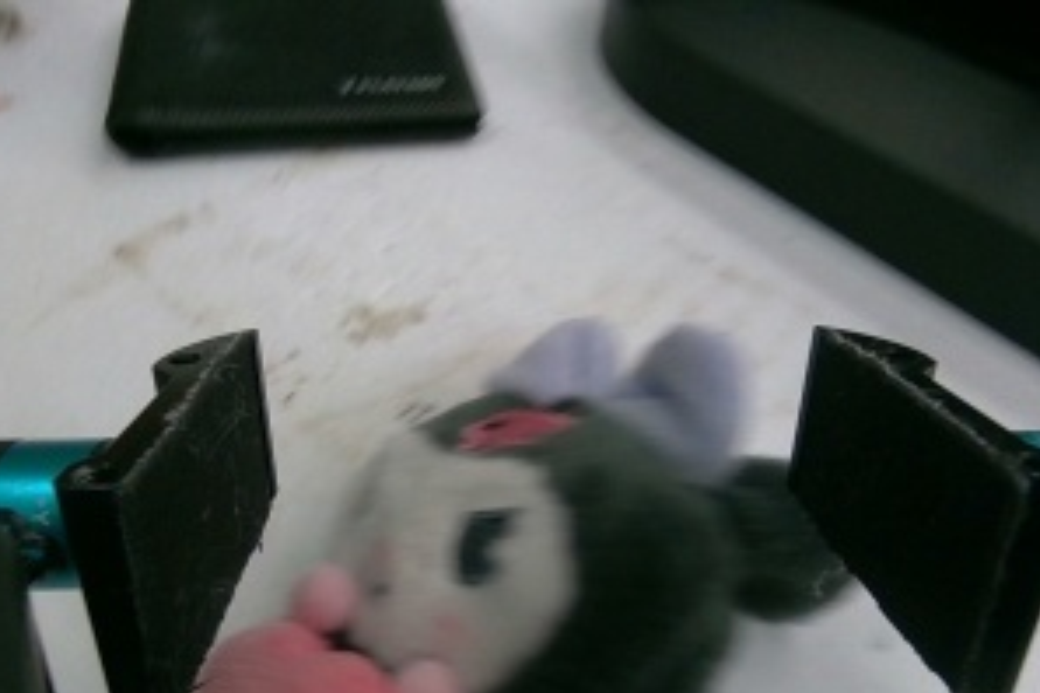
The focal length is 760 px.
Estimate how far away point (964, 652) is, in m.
0.078
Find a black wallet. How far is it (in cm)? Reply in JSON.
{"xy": [243, 71], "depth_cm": 24.5}
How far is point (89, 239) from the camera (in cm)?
21.3
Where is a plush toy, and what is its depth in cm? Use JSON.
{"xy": [484, 659], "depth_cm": 11.9}
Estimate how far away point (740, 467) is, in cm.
13.5
